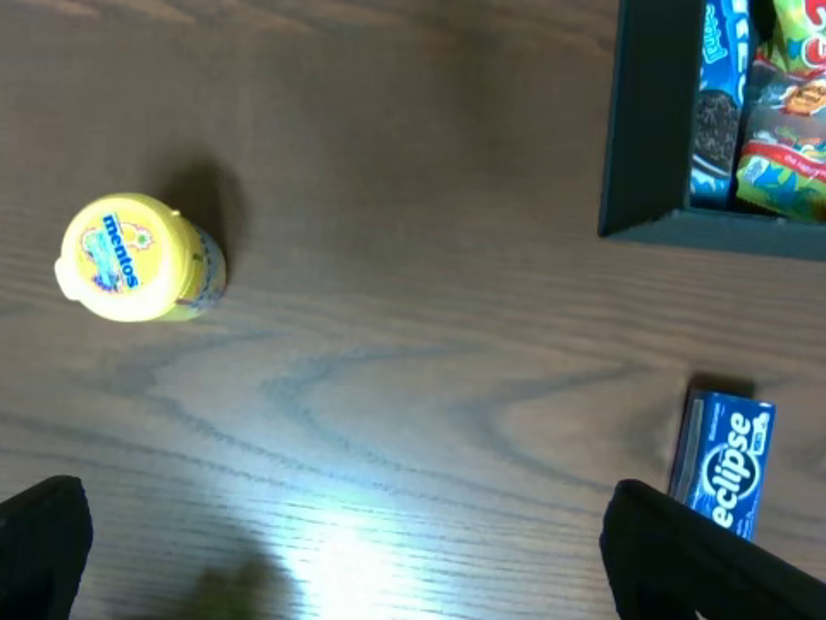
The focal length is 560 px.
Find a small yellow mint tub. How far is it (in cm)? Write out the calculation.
Location: (140, 267)
Opposite edges: (115, 319), (171, 208)
Span in pixels = √((171 − 115)² + (319 − 208)²) = 124 px
Physical span ≈ 5.4 cm
Depth = focal length × physical span ÷ span in pixels = 560 × 5.4 ÷ 124 = 24.4 cm
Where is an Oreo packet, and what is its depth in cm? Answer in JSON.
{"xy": [725, 50], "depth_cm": 28.0}
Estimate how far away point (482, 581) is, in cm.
32.1
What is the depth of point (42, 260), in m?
0.331
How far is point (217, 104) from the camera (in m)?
0.331
